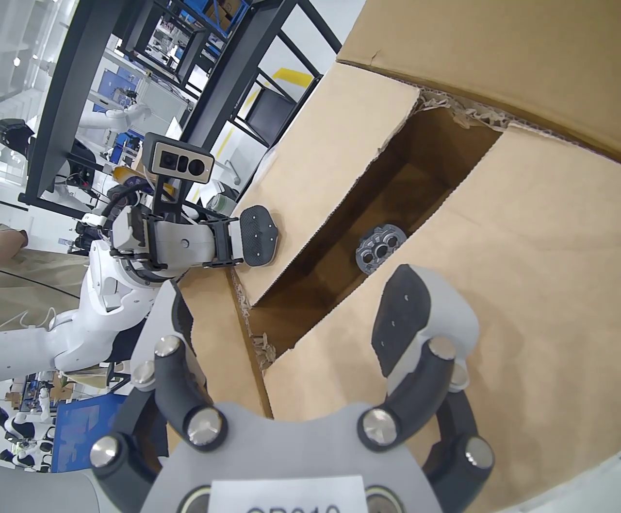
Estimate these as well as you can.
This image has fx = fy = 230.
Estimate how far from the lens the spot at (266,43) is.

22.0 inches.

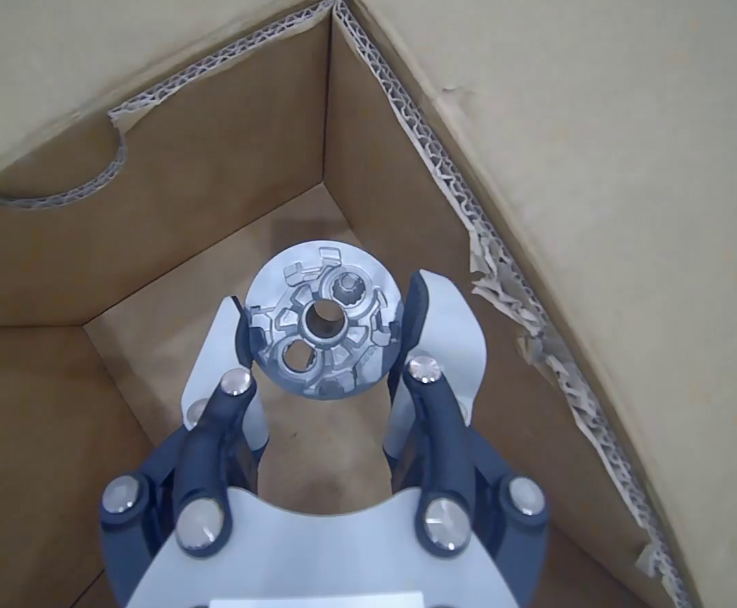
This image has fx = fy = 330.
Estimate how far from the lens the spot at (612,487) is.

5.2 inches.

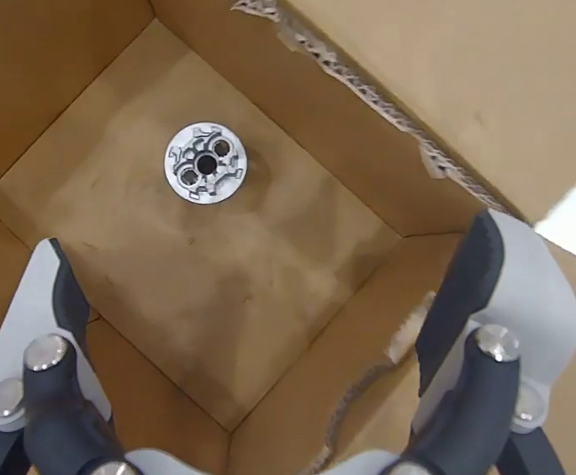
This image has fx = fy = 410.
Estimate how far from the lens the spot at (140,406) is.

10.7 inches.

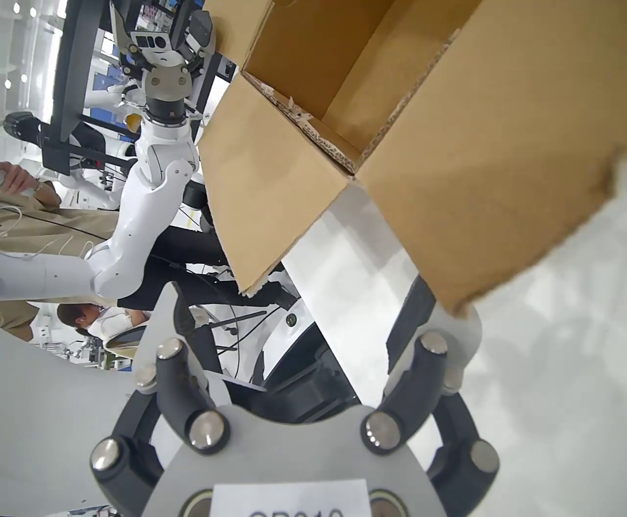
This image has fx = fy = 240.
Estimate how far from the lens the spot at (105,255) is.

19.9 inches.

